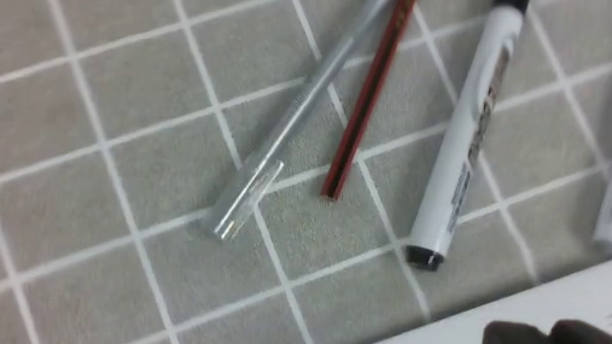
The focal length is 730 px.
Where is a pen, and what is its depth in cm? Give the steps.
Location: (442, 200)
Opposite edges: (457, 102), (490, 113)
Size in pixels = sqrt((490 - 457)^2 + (113 - 102)^2) = 35 px
Actual size: about 1.4 cm
Depth = focal length * actual size / size in pixels = 730 * 1.4 / 35 = 29.2 cm
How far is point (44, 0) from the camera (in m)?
0.31
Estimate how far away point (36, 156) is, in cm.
29.7
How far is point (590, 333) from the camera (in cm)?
10.7
